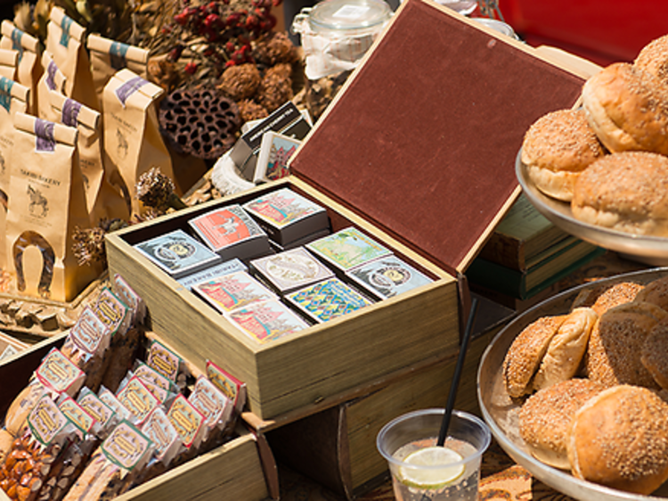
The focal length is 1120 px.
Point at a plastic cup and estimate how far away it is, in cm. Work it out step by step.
Pixel: (427, 436)
Edges: (378, 450), (481, 458)
Span in the image = √((481 − 378)² + (458 − 450)²) = 103 px
Physical span ≈ 8.4 cm
Depth = focal length × physical span ÷ span in the image = 1120 × 8.4 ÷ 103 = 91.3 cm
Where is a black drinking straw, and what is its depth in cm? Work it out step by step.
Pixel: (456, 374)
Edges: (440, 446), (476, 298)
Span in the image = √((476 − 440)² + (446 − 298)²) = 152 px
Physical span ≈ 12.2 cm
Depth = focal length × physical span ÷ span in the image = 1120 × 12.2 ÷ 152 = 89.9 cm
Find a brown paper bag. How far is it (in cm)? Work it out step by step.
Pixel: (46, 211)
Edges: (39, 119), (52, 299)
Span in the image = √((52 − 39)² + (299 − 119)²) = 180 px
Physical span ≈ 21.2 cm
Depth = focal length × physical span ÷ span in the image = 1120 × 21.2 ÷ 180 = 131.9 cm
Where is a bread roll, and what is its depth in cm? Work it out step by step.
Pixel: (559, 151)
Edges: (544, 193), (574, 110)
Span in the image = √((574 − 544)² + (193 − 110)²) = 88 px
Physical span ≈ 6.8 cm
Depth = focal length × physical span ÷ span in the image = 1120 × 6.8 ÷ 88 = 86.5 cm
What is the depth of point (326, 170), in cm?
114.4
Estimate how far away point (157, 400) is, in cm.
99.4
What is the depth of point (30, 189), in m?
1.33
